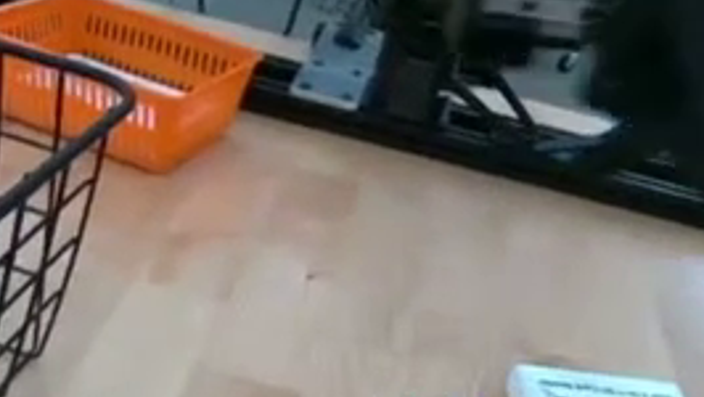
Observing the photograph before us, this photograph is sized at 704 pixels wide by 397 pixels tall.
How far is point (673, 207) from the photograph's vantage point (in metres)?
0.602

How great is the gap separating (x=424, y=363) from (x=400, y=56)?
273 mm

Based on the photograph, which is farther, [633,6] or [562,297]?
[562,297]

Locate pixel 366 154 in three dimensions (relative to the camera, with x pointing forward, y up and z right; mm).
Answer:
(593, 29, 10)

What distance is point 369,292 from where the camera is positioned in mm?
444

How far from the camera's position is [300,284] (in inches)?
17.26

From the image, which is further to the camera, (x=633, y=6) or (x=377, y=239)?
(x=377, y=239)

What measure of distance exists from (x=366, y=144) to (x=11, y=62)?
0.770ft

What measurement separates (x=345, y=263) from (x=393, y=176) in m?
0.122

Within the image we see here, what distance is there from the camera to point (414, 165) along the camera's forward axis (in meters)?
0.593

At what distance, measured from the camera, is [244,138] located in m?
0.573

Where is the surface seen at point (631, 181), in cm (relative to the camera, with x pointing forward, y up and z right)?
(60.5, 1.1, 19.5)

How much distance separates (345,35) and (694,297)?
33.2 centimetres

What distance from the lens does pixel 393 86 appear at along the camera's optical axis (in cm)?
61.6

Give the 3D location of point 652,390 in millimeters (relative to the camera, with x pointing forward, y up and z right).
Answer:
(402, -91, 143)

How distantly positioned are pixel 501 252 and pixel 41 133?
0.935ft

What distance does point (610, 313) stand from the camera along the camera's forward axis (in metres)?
0.477

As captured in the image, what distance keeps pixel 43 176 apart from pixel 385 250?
266mm

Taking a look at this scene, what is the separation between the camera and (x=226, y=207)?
1.610 feet

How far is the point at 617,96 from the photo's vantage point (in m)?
0.281
